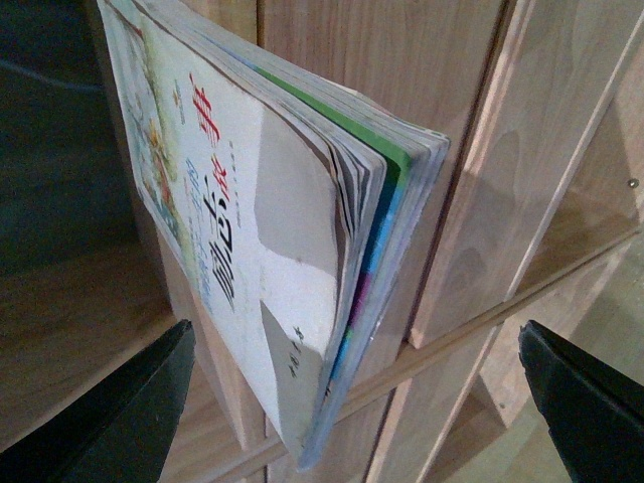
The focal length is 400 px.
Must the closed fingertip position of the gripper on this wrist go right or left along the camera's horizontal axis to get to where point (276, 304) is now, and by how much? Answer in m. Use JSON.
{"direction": "left", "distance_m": 0.021}

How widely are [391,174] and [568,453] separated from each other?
0.071 metres

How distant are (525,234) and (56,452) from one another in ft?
1.326

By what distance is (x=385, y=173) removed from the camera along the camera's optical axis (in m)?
0.071

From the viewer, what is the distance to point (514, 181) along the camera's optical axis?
310 millimetres

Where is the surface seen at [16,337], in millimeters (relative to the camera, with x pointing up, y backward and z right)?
(-84, -364, -280)

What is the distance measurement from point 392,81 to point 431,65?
2.5cm

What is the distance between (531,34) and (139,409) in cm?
26.5

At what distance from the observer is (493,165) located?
279 millimetres

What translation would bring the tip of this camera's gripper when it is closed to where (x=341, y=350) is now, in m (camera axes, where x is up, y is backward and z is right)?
(-0.006, -0.007, -0.003)

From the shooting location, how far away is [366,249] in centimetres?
8.8

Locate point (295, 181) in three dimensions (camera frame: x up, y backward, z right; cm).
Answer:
(1.3, -8.2, -0.5)

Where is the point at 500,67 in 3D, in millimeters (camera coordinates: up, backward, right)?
(103, -229, 103)

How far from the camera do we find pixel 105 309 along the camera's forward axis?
400 mm

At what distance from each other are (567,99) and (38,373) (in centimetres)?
47.2

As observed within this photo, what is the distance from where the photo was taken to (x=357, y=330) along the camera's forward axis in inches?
4.02

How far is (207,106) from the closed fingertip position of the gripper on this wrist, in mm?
74

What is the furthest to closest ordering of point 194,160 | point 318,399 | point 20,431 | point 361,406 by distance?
point 361,406 > point 20,431 > point 194,160 > point 318,399

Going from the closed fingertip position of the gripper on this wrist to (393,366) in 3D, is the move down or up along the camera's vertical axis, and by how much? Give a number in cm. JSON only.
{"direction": "down", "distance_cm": 9.0}

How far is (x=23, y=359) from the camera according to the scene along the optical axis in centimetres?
34.4

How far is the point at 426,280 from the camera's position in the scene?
31.8 centimetres

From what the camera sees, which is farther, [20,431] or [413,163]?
[20,431]

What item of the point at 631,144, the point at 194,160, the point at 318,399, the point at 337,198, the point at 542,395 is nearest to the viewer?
the point at 337,198

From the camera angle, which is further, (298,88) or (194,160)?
(194,160)

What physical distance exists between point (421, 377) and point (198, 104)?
0.383m

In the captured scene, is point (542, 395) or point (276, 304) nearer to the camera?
point (542, 395)

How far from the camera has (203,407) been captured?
1.054 feet
